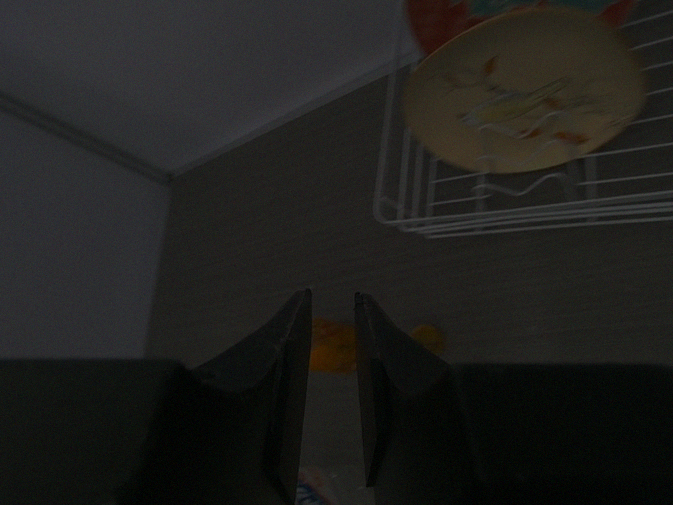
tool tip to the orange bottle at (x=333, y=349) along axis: 5.3 in
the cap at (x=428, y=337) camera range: 18.6 in
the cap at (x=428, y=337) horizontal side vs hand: Right
